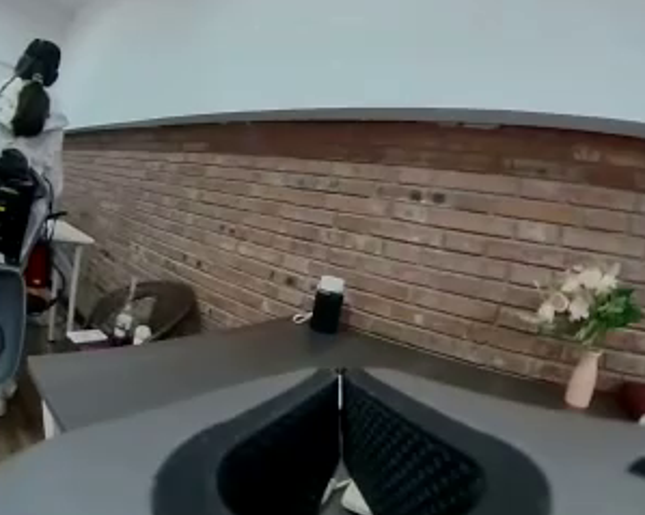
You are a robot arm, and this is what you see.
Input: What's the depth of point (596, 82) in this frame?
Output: 56.2 cm or so.
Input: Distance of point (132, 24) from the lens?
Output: Its depth is about 181.7 cm.
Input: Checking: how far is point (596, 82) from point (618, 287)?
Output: approx 48.7 cm
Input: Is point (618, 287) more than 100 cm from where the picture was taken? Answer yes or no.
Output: no
